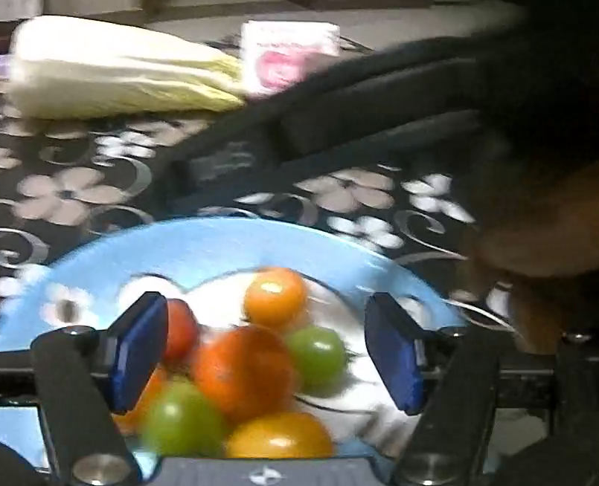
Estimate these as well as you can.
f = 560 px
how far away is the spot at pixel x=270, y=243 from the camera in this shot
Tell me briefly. The depth is 28.8 cm.
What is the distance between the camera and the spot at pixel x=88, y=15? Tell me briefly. Roughly 200.4 cm from the viewpoint.
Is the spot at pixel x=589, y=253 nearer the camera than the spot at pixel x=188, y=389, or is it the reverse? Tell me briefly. Pretty sure it's the spot at pixel x=589, y=253.
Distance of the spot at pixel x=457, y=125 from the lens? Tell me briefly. Estimated at 10.6 cm.
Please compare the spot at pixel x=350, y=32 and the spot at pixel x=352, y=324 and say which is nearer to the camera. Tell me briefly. The spot at pixel x=352, y=324 is closer to the camera.
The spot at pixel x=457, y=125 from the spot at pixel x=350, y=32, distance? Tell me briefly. About 256.4 cm.
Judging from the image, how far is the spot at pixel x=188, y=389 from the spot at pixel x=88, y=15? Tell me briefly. 220.2 cm or so.
